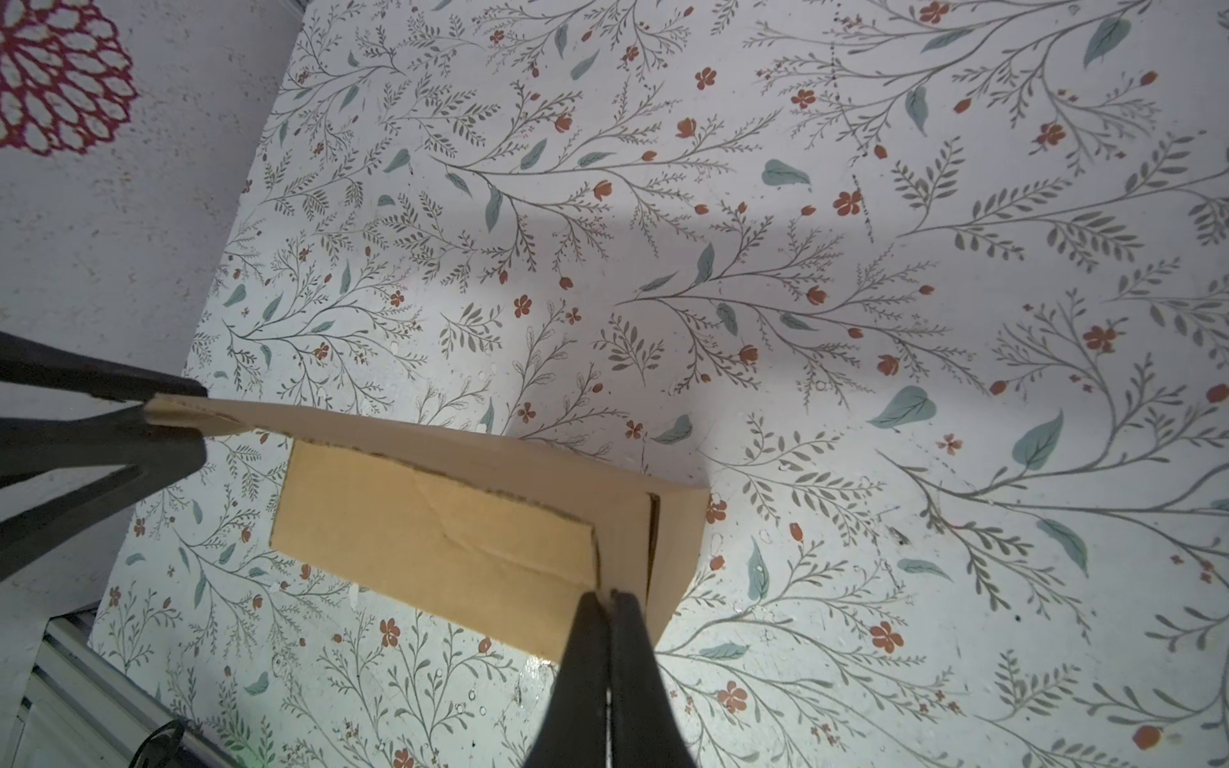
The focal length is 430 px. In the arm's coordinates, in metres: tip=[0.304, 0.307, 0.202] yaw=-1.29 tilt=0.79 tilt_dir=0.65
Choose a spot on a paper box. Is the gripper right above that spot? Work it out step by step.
Paper box: pixel (452, 532)
Spot straight below the gripper: (715, 542)
Gap right in the picture: about -0.070 m
Gap up in the picture: about 0.014 m
Picture right, in the arm's axes = (cos(yaw), sin(yaw)) = (cos(-1.29), sin(-1.29)) = (0.277, -0.961)
Picture up, in the arm's axes = (-sin(yaw), cos(yaw)) = (0.961, 0.277)
Move = gap right * picture right + gap up * picture up = -0.070 * (0.277, -0.961) + 0.014 * (0.961, 0.277) = (-0.006, 0.071) m
Goal = tip + move = (0.304, 0.307) + (-0.006, 0.071) = (0.298, 0.378) m
Distance to move = sqrt((-0.006)^2 + 0.071^2) = 0.071 m
Lined up (within 0.02 m)? 0.071 >= 0.02, so no
